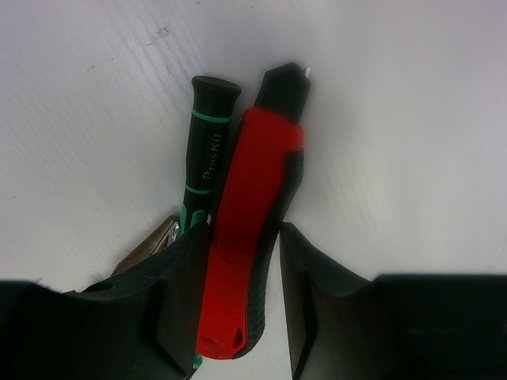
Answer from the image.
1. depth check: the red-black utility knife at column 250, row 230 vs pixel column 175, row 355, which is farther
the red-black utility knife at column 250, row 230
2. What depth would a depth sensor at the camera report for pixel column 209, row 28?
125 mm
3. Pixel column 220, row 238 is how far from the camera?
144 mm
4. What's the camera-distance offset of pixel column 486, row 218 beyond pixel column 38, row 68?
29 mm
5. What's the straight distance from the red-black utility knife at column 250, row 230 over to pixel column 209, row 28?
86 mm
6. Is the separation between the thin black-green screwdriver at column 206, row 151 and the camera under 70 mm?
nope
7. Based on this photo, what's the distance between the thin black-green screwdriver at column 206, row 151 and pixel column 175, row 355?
78 mm
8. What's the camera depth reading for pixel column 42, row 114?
140 mm
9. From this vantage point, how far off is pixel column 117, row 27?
125 mm
